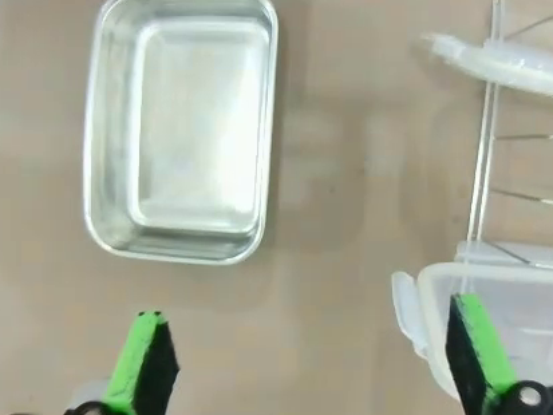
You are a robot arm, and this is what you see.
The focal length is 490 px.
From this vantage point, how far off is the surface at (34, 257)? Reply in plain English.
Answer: Depth: 0.396 m.
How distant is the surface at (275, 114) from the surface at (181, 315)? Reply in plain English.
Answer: They're about 0.177 m apart.
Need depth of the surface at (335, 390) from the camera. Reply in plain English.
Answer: 0.380 m, roughly.
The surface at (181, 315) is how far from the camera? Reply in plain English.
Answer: 0.386 m, roughly.
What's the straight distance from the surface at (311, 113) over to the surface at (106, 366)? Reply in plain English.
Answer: Estimated: 0.280 m.
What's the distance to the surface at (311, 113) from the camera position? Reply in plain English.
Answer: It's about 0.354 m away.
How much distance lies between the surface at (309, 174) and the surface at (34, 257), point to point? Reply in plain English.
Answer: Close to 0.253 m.
